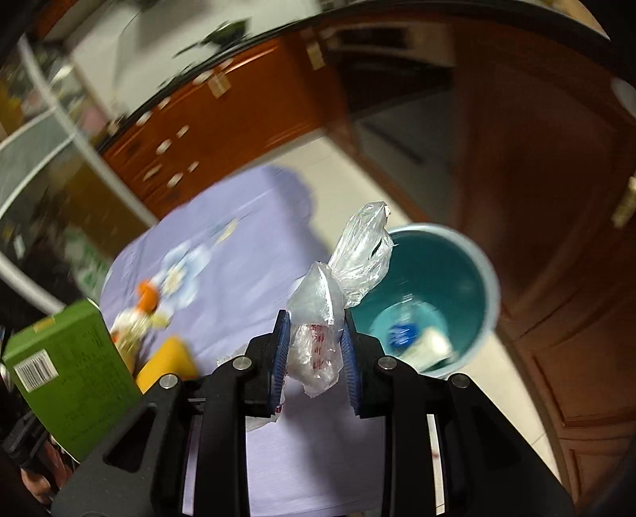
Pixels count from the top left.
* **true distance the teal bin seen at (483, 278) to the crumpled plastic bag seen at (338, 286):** 10.9 in
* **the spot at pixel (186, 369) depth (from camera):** 10.1 in
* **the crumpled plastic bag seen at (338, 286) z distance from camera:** 4.7 in
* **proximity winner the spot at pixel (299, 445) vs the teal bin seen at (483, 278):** the spot at pixel (299, 445)
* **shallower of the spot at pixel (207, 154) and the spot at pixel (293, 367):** the spot at pixel (293, 367)
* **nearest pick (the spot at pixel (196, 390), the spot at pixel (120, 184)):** the spot at pixel (196, 390)
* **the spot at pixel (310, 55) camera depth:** 26.4 in
